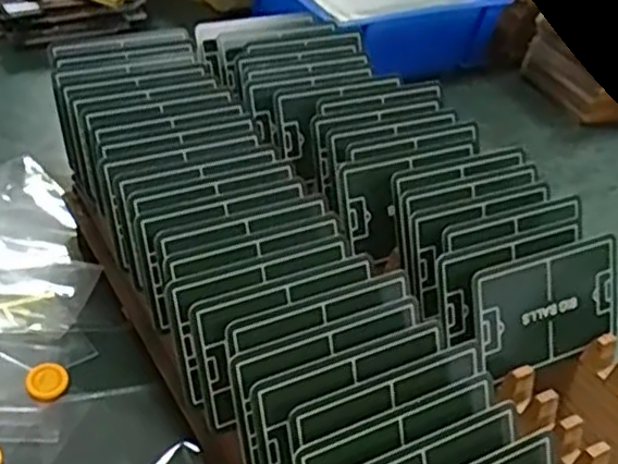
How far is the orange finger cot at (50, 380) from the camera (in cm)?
37.7
